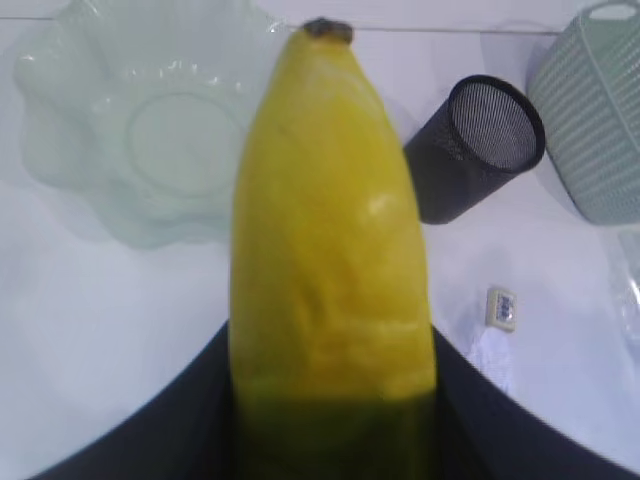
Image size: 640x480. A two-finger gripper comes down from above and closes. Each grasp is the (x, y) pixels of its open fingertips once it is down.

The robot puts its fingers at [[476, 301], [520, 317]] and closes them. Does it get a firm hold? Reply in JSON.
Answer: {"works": true}

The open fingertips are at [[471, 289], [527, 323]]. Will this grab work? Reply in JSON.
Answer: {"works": true}

